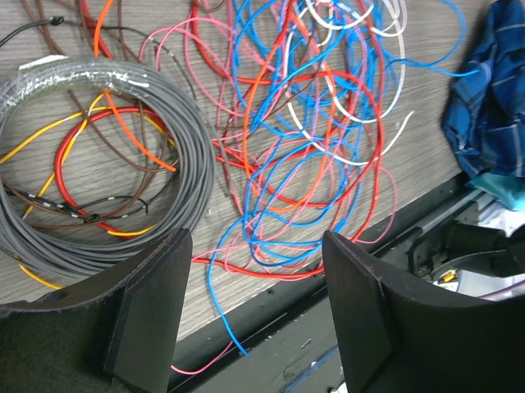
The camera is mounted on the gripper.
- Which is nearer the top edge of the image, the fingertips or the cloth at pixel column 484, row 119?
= the cloth at pixel column 484, row 119
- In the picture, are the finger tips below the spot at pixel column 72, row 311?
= no
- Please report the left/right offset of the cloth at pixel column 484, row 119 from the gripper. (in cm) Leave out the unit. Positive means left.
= -31.4
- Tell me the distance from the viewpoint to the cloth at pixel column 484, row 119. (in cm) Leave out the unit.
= 44.3
